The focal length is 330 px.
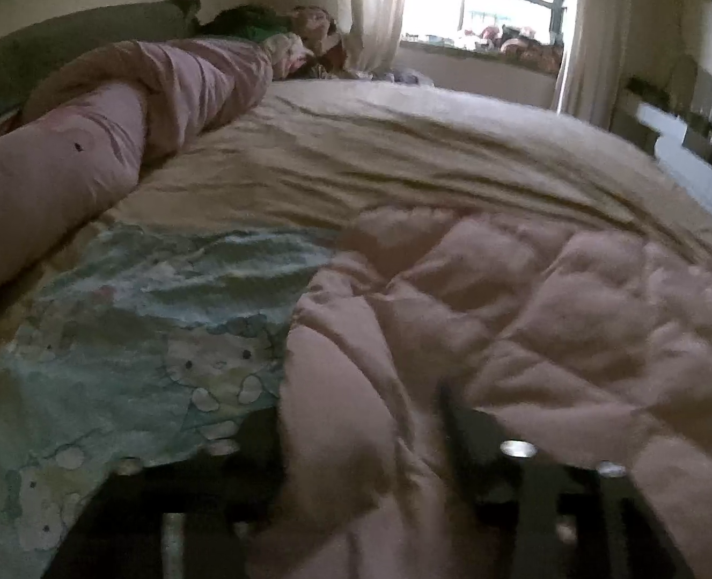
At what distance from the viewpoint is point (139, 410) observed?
193 millimetres

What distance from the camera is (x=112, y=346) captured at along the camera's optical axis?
23.1 cm

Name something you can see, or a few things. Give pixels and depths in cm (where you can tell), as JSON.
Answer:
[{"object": "light blue cartoon-print sheet", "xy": [117, 360], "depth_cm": 22.2}, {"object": "pale pink quilted comforter", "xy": [556, 329]}]

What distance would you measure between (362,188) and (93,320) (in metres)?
0.350

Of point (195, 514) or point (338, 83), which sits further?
point (338, 83)

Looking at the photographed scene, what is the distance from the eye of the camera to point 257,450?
2.70 inches

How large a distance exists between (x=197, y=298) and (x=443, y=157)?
1.435ft

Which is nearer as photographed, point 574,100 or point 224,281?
point 224,281

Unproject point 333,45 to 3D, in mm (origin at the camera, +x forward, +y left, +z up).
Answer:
(1580, 148, 1459)

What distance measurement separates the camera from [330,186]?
413 millimetres

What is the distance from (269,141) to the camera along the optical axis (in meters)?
0.577

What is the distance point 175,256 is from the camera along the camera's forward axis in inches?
12.32

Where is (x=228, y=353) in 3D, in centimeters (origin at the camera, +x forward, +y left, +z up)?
(23.1, 9.5, -4.7)

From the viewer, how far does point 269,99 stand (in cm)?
91.8

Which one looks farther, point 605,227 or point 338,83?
point 338,83

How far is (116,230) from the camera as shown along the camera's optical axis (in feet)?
1.156

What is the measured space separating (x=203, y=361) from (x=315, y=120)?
25.16 inches

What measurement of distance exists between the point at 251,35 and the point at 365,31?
0.895 m
